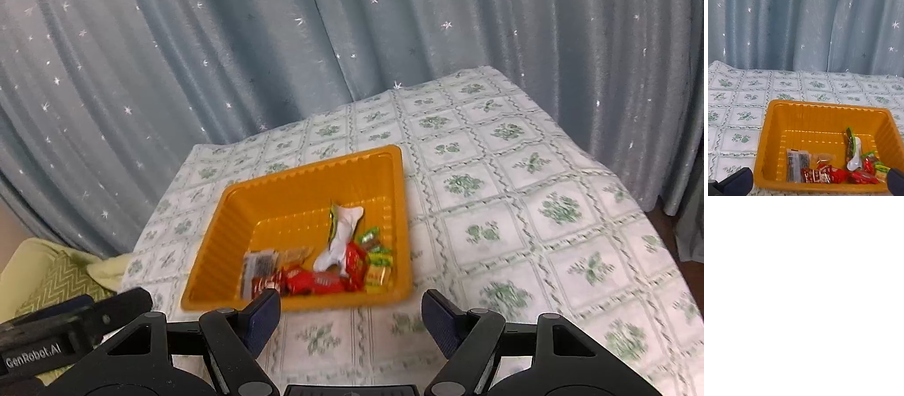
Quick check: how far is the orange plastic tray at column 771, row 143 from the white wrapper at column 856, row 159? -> approx. 16.6 cm
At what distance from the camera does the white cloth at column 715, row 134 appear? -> approx. 42.8 cm
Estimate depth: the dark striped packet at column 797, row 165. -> approx. 35.8 cm
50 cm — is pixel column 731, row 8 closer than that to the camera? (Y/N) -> N
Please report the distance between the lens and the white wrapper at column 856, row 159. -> approx. 37.6 cm
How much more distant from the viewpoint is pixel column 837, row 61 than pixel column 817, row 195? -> approx. 45.1 cm
